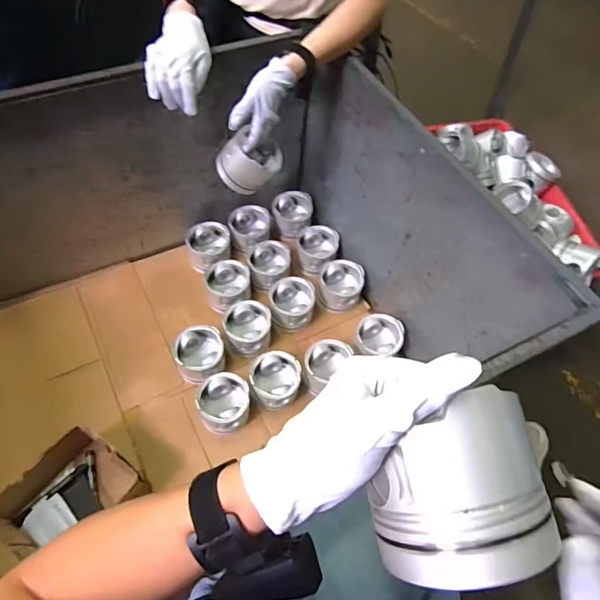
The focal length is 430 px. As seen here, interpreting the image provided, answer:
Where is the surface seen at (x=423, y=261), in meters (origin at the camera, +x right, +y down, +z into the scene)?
(0.230, -0.072, 0.811)

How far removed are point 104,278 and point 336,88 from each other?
2.246 feet

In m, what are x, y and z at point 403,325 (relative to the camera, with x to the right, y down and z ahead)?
(0.227, 0.057, 0.955)

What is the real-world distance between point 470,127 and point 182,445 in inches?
45.55

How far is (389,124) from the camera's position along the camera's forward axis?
760mm

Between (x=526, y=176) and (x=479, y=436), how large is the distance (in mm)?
1091

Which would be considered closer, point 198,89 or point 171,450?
point 198,89

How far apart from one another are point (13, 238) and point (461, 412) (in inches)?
39.66

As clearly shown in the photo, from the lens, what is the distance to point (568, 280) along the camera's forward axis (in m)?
0.560

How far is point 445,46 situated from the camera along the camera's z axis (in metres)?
2.250

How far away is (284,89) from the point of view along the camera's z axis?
0.753 meters

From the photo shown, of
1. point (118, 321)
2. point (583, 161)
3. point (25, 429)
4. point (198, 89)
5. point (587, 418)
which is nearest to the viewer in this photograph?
point (198, 89)

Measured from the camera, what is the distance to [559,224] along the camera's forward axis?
41.52 inches

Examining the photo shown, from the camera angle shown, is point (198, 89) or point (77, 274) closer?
point (198, 89)

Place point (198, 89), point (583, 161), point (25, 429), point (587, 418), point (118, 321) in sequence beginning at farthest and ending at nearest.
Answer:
point (583, 161) → point (587, 418) → point (118, 321) → point (25, 429) → point (198, 89)

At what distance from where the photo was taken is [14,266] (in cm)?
96.8

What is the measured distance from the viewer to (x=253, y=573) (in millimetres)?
282

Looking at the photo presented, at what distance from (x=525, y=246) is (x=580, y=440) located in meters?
0.820

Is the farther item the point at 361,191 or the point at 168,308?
the point at 168,308

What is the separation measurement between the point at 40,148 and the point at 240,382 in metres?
0.581

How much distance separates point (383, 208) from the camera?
85.8cm

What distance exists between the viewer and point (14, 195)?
0.873 meters

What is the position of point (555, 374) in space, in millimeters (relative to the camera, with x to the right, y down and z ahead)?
(685, 199, 1173)
